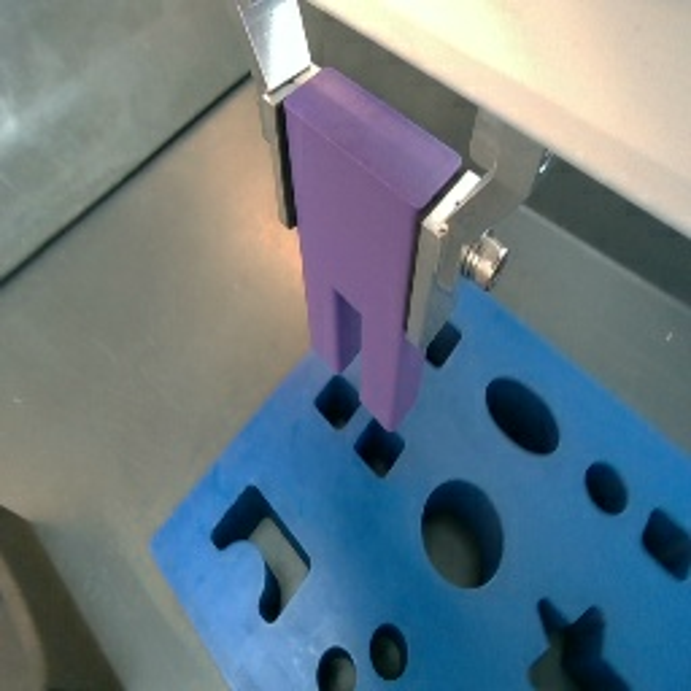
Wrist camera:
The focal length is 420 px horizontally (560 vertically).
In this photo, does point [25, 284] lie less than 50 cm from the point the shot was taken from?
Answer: Yep.
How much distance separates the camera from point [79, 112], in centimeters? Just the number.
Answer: 39.8
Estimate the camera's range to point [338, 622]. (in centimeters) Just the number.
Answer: 20.6
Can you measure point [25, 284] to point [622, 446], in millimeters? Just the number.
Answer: 466
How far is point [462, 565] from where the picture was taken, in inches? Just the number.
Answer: 10.2
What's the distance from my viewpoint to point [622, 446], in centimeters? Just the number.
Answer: 23.7
